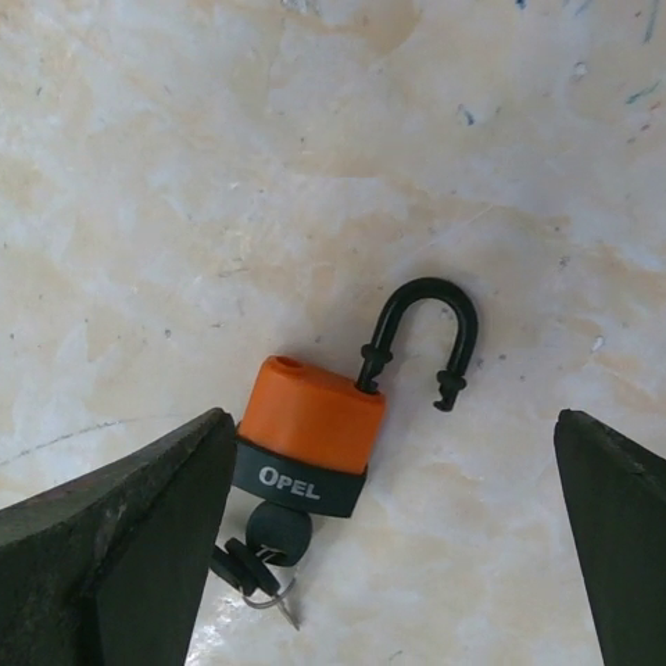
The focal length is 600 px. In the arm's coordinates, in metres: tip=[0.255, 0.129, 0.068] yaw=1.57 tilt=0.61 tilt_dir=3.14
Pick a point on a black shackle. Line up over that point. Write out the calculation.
Black shackle: pixel (429, 287)
Where the gripper would land: (402, 357)
Offset right in the picture ≈ 0.009 m
Offset up in the picture ≈ 0.024 m
Picture right, in the arm's axes = (cos(yaw), sin(yaw)) = (cos(1.57), sin(1.57)) = (0.001, 1.000)
Picture up, in the arm's axes = (-sin(yaw), cos(yaw)) = (-1.000, 0.001)
Move = offset right × picture right + offset up × picture up = 0.009 × (0.001, 1.000) + 0.024 × (-1.000, 0.001) = (-0.024, 0.009) m
Target = tip + move = (0.255, 0.129) + (-0.024, 0.009) = (0.231, 0.138) m
Distance to move = √((-0.024)² + 0.009²) = 0.026 m
Lined up already (within 0.02 m)? 0.026 ≥ 0.02, so no
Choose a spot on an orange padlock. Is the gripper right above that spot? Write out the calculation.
Orange padlock: pixel (314, 415)
Where the gripper would land: (402, 357)
Offset right in the picture ≈ -0.027 m
Offset up in the picture ≈ -0.013 m
Picture right, in the arm's axes = (cos(yaw), sin(yaw)) = (cos(1.57), sin(1.57)) = (0.001, 1.000)
Picture up, in the arm's axes = (-sin(yaw), cos(yaw)) = (-1.000, 0.001)
Move = offset right × picture right + offset up × picture up = -0.027 × (0.001, 1.000) + (-0.013) × (-1.000, 0.001) = (0.013, -0.027) m
Target = tip + move = (0.255, 0.129) + (0.013, -0.027) = (0.268, 0.102) m
Distance to move = √(0.013² + (-0.027)²) = 0.030 m
Lined up (within 0.02 m)? 0.030 ≥ 0.02, so no
